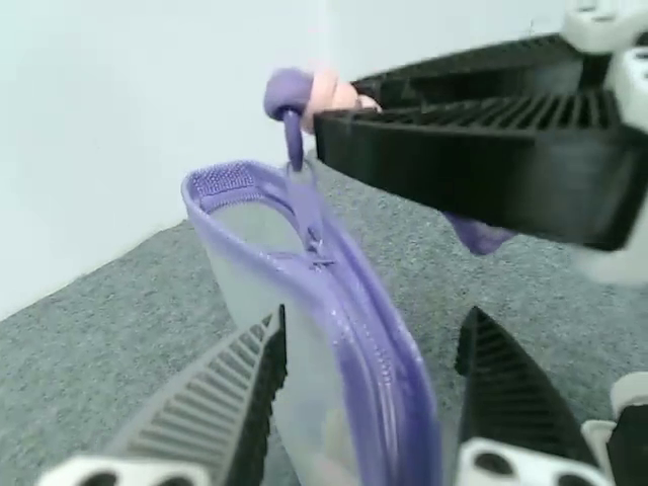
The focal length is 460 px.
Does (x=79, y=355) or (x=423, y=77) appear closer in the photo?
(x=423, y=77)

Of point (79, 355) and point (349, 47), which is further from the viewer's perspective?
point (349, 47)

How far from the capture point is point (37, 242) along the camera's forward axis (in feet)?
1.521

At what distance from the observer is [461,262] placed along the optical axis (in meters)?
0.467

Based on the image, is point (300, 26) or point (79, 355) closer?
point (79, 355)

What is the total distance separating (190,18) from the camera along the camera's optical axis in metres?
0.541

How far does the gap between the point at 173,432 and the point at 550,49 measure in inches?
4.77

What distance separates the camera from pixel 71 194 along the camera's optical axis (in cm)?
47.9

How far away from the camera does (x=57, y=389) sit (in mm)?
371

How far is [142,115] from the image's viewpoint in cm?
52.1

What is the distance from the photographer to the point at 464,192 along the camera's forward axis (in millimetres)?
86

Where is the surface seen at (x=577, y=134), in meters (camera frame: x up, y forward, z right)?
(0.018, 0.076, 0.042)

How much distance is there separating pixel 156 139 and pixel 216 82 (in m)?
0.114

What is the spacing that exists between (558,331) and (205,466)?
14.48 inches

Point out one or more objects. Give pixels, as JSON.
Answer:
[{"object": "zipper", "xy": [355, 303]}]

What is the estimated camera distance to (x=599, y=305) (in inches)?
15.54

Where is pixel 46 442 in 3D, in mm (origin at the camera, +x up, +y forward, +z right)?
(-143, 329, -198)

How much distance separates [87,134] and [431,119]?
0.474 m
